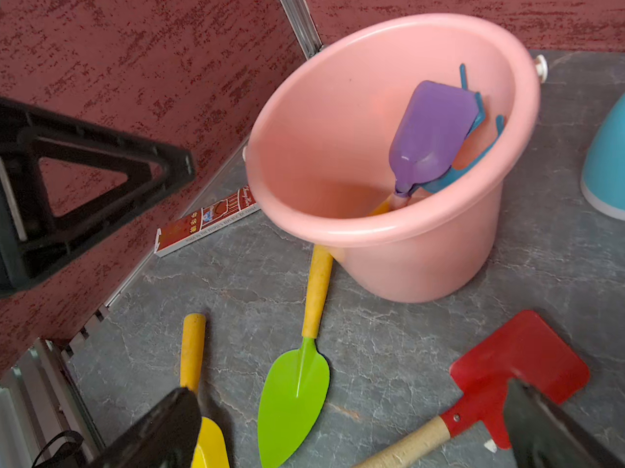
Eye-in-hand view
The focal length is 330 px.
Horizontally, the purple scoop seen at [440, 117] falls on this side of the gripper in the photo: right
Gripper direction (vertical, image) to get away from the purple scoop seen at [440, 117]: down.
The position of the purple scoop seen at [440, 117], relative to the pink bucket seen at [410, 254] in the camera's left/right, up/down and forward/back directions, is 3.7 cm to the right, 10.7 cm up and 5.8 cm forward.
